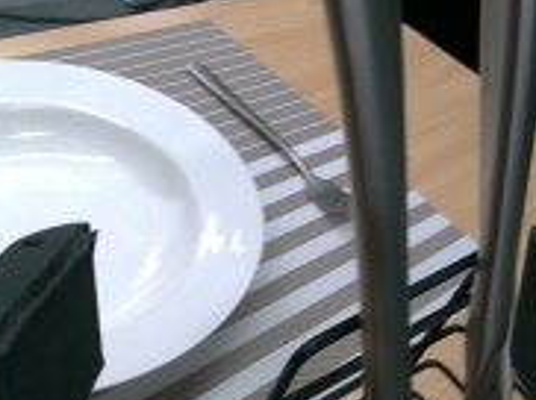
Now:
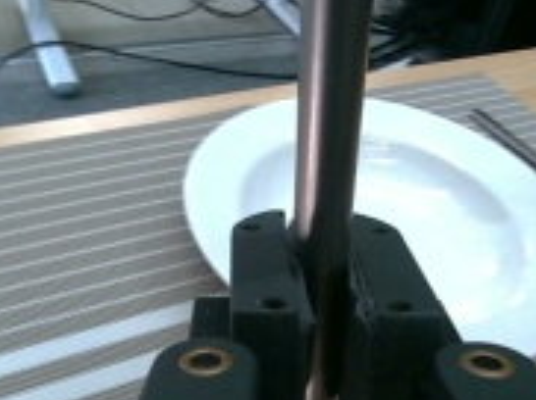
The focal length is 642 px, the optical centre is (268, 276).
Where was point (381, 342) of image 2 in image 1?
on the gripper
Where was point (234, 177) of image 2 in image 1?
out of view
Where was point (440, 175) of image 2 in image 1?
[121, 146]
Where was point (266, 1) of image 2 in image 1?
out of view
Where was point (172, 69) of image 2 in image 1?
out of view
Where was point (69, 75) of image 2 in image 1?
out of view
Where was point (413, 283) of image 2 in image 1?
on the gripper
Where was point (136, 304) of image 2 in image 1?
out of view
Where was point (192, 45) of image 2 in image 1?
out of view
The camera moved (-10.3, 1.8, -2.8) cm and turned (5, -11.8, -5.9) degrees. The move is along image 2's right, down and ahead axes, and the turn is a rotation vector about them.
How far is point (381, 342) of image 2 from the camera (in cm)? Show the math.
Match in image 1: it moves with the camera, so can't triangulate
Depth ~ 8.0 cm
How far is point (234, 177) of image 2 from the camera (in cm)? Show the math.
Match in image 1: out of view, so can't triangulate
Depth ~ 33.9 cm
